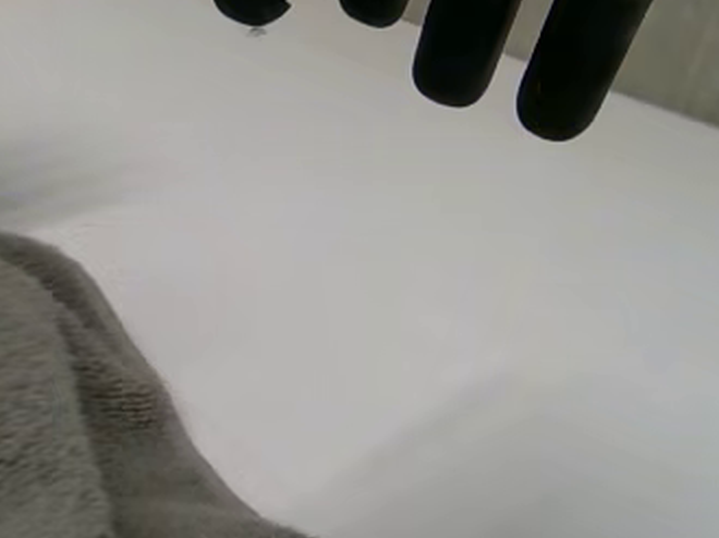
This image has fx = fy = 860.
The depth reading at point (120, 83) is 597 mm.
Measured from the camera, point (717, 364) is 408 mm away.
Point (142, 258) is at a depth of 407 mm.
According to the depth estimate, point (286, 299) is 398 mm from the camera.
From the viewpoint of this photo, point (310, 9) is 850 mm away.
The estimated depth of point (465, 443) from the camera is 335 mm.
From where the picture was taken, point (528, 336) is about 403 mm away.
